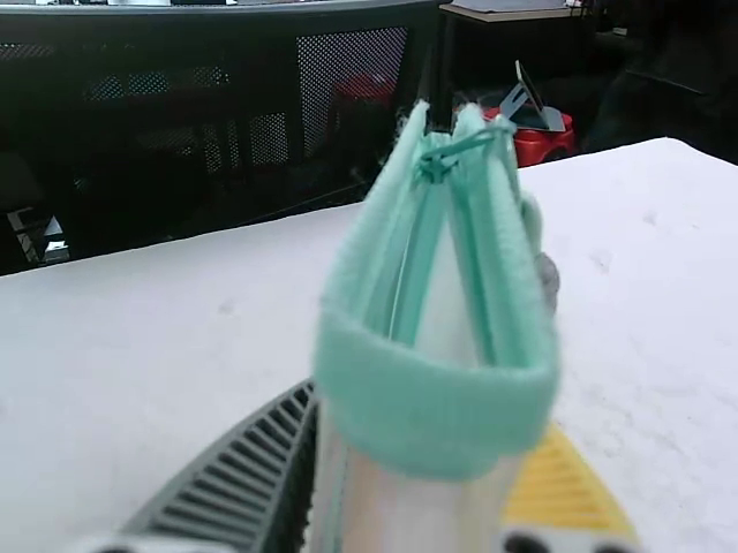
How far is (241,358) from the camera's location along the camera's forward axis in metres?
0.346

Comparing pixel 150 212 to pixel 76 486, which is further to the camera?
pixel 150 212

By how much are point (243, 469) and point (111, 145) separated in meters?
0.577

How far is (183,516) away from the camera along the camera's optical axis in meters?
0.082

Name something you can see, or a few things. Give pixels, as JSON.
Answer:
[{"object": "mint pouch", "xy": [432, 347]}]

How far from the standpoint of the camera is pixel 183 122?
593mm

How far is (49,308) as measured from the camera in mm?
395

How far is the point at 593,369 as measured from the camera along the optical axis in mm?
353

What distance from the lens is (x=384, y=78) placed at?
0.668 metres

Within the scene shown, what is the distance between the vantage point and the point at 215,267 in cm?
42.7

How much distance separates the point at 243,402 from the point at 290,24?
42.5 cm

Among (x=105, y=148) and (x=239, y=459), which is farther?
(x=105, y=148)

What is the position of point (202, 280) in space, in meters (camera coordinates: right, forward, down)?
(-0.135, 0.416, 0.002)

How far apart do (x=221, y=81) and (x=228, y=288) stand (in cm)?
28.7

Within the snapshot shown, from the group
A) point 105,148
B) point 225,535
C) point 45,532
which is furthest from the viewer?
point 105,148

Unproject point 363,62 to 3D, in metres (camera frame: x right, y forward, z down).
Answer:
(-0.009, 0.639, -0.264)

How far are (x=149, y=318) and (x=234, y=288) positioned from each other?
0.064 meters

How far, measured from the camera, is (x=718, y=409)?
32.8cm
